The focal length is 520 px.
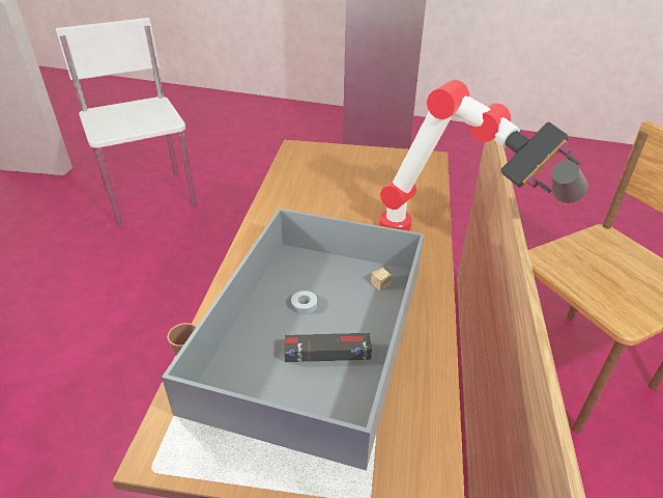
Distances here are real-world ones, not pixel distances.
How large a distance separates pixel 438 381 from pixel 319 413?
10.54 inches

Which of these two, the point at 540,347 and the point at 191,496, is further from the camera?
the point at 540,347

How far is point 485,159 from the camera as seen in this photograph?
6.129 feet

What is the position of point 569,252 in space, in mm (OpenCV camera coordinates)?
(787, 12, 1729)

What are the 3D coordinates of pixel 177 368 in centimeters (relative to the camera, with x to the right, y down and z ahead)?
(-29.9, 23.2, 101.4)

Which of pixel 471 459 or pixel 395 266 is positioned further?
pixel 471 459

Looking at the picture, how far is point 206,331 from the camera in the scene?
1.11 m

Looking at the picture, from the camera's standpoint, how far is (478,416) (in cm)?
153.1

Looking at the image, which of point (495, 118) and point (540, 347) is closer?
point (540, 347)

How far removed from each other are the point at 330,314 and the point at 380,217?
406 mm

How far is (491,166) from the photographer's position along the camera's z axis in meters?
1.73

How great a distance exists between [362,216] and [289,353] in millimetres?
610

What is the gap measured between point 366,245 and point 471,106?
1.443 ft

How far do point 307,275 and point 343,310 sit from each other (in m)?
0.16

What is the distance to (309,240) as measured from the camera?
145.6 cm

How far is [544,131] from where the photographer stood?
1215mm

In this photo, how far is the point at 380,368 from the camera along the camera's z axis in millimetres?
1143

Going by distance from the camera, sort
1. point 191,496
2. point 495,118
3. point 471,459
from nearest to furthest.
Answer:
point 191,496, point 495,118, point 471,459

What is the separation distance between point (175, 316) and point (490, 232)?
1275mm

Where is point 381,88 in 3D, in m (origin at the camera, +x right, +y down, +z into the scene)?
(0.266, -0.847, 2.764)

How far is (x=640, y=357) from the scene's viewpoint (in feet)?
6.47

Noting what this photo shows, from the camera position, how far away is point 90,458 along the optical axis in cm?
163.4

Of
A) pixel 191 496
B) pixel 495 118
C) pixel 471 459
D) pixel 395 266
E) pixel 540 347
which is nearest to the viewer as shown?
pixel 191 496
